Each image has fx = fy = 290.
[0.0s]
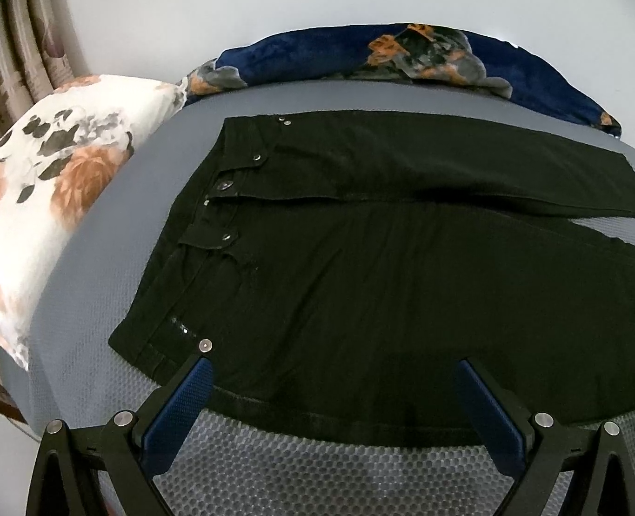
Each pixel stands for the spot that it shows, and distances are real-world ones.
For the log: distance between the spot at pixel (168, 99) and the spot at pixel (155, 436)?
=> 66.9 cm
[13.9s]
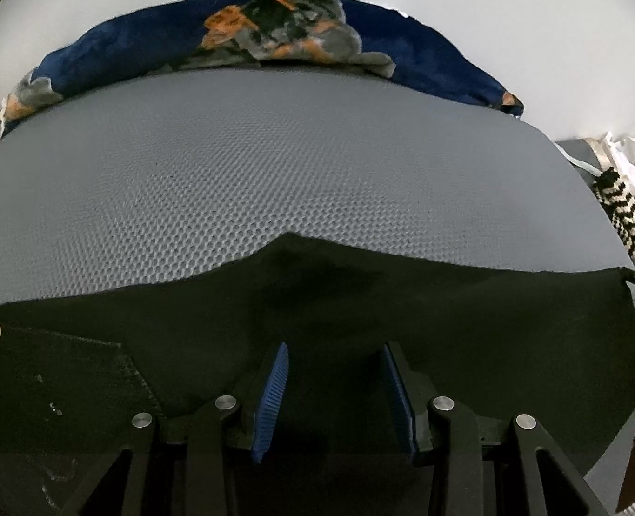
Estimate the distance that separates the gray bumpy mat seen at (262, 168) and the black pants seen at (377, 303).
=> 13.9 cm
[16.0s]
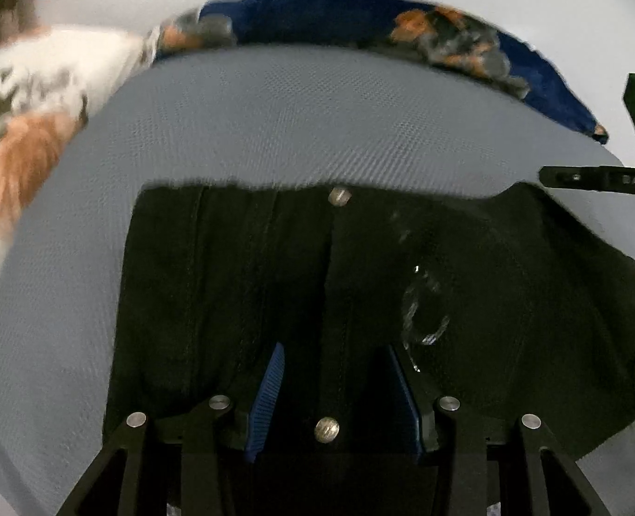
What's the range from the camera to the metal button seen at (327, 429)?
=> 9.5 cm
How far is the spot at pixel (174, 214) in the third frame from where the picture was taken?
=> 14.1 cm
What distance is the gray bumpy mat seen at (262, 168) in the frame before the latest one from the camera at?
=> 21.8 cm
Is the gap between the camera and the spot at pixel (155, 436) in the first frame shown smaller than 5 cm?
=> no
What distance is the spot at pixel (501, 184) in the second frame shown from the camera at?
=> 28.4 cm
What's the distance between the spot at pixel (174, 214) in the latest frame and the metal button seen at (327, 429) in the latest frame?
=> 12.9 cm
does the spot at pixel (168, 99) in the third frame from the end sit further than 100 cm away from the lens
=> no
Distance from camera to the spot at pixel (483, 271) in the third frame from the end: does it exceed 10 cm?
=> yes
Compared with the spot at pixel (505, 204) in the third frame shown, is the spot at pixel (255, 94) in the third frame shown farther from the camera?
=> yes
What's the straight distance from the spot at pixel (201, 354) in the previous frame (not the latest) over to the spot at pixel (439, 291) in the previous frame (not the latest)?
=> 14.0 cm
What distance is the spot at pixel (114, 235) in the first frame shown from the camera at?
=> 34.5 cm
